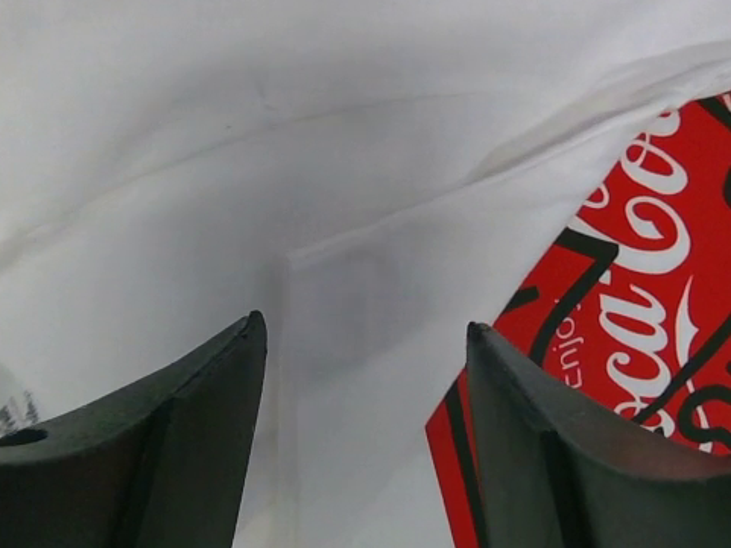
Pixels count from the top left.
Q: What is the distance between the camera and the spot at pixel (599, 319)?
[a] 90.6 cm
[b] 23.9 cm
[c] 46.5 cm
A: b
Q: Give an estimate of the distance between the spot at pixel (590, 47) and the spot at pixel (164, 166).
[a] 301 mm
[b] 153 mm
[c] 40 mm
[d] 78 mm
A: b
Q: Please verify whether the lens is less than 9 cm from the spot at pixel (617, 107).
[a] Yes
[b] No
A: b
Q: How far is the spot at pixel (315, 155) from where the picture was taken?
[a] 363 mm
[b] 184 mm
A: b
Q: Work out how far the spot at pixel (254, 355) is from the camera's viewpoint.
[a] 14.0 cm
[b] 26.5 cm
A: a
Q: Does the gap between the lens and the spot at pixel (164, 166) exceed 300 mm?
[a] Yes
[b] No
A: b
